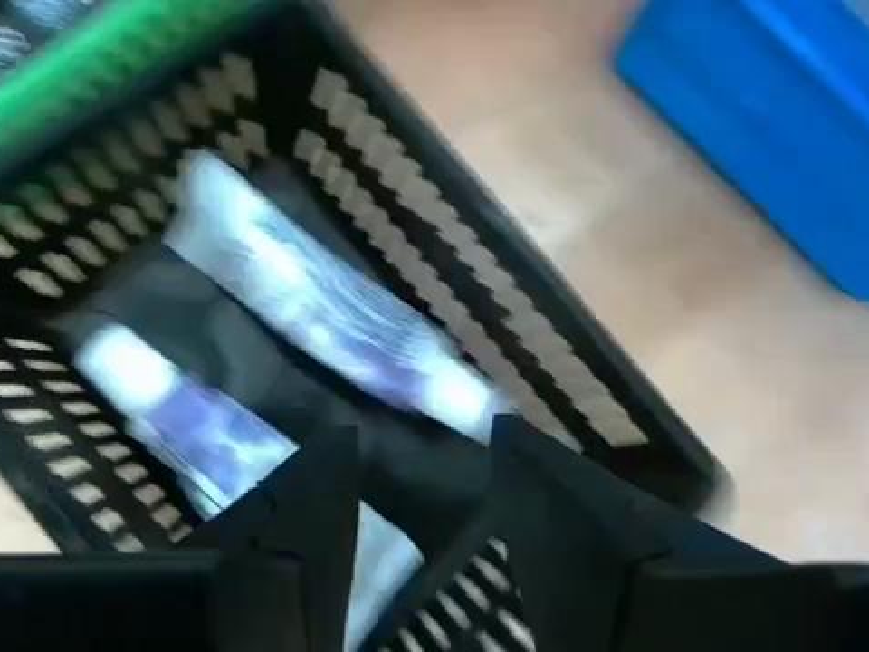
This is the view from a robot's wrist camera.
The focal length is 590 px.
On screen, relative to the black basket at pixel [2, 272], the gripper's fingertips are lower.
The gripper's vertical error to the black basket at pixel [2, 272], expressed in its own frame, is 2 cm up.
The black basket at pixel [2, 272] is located 11 cm from the end effector's fingertips.
